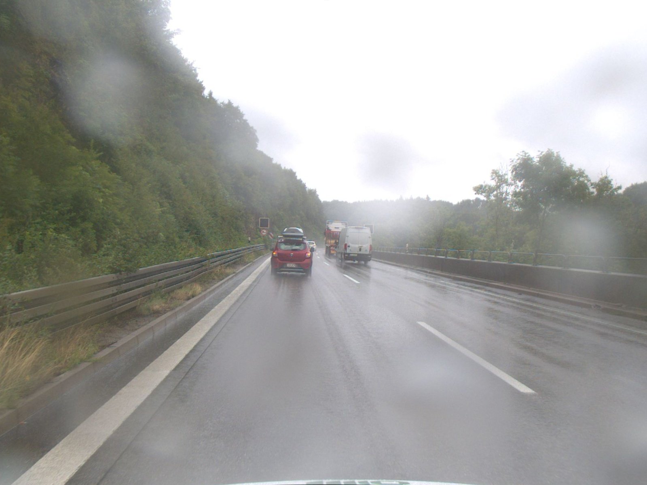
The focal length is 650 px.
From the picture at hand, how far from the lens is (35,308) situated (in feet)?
23.9

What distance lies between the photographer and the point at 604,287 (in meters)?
17.0

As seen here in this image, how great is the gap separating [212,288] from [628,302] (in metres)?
10.4

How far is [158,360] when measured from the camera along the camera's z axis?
810cm

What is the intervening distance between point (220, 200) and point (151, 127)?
20.2 ft

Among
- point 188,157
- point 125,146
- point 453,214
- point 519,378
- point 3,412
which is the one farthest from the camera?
point 453,214

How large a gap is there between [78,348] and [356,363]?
3.25 m

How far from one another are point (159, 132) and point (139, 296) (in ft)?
103

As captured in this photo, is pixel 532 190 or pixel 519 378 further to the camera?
pixel 532 190

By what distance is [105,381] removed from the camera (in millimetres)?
7163

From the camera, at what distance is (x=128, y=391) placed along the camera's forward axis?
6.49m

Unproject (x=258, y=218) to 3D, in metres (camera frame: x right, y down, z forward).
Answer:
(-7.42, -2.65, 74.53)

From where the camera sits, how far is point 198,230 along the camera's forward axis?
33.6 m

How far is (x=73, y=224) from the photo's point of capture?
15.4 meters

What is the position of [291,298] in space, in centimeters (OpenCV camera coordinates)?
(-127, 215, 2613)

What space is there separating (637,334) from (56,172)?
13145 millimetres

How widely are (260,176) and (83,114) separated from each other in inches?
2004

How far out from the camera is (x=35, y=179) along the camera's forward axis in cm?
1395

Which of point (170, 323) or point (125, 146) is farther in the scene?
point (125, 146)

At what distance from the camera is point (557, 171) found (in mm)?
33648

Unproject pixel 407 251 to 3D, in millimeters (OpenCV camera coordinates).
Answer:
(5964, 646, 46611)

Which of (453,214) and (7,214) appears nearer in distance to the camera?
(7,214)

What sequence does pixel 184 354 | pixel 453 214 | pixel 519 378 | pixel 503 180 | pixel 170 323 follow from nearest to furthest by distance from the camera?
pixel 519 378
pixel 184 354
pixel 170 323
pixel 503 180
pixel 453 214
